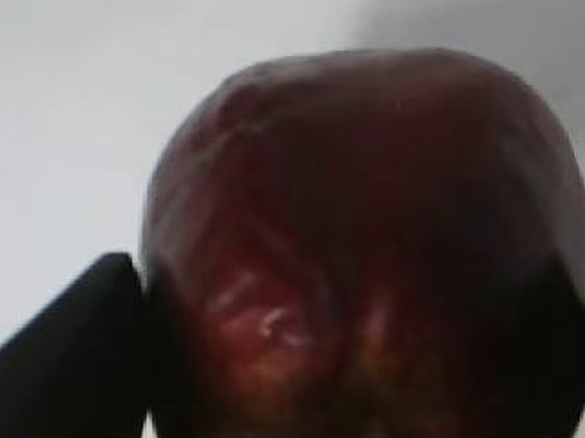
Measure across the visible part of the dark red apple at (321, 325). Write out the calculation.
Real span ≈ 5.1 cm
Edge pixels: (165, 329), (581, 320)
Span in pixels = √((581 − 165)² + (329 − 320)²) = 416 px
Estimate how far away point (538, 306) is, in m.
0.104
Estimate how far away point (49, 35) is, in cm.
25.4
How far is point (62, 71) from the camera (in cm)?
25.9
